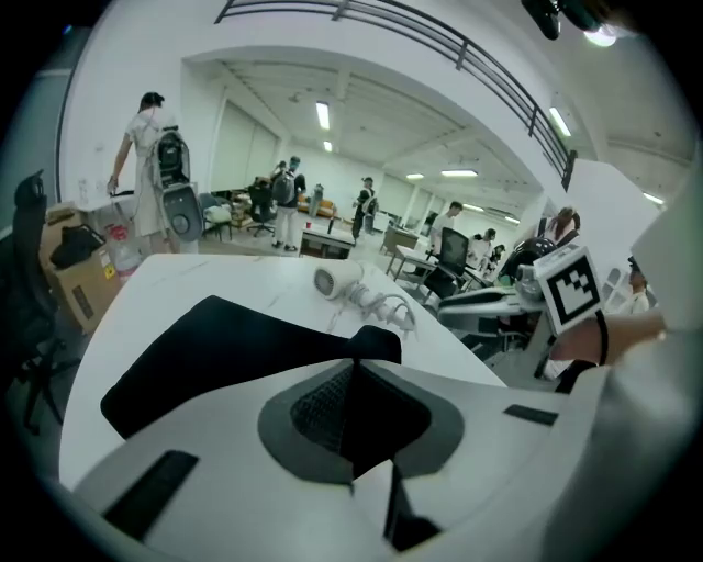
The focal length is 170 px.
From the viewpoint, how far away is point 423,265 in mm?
2116

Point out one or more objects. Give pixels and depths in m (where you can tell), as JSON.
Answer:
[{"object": "bag", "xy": [209, 357]}, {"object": "hair dryer", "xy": [328, 281], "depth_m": 0.339}]

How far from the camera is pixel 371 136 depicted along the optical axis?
345.1cm

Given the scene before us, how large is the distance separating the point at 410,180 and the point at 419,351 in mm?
6483

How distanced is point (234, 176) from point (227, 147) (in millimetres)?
741

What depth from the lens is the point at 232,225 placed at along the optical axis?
3.06 m

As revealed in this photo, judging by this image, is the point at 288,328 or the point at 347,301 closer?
the point at 288,328

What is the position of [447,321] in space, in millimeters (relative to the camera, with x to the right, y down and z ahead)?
(118, 55, 193)

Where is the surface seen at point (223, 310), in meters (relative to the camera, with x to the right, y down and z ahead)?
(-0.204, 0.050, 0.219)

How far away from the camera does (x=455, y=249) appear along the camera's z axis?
152.5cm

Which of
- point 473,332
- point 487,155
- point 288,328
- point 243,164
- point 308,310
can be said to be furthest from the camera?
point 243,164

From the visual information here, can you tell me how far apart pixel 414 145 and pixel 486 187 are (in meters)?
2.21

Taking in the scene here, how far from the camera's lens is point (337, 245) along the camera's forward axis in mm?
1893

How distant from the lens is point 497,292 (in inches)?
7.48

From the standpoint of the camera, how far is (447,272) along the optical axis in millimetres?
1338

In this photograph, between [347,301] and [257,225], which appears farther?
[257,225]

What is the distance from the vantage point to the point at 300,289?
1.165 feet

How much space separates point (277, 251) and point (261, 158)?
3.49 metres
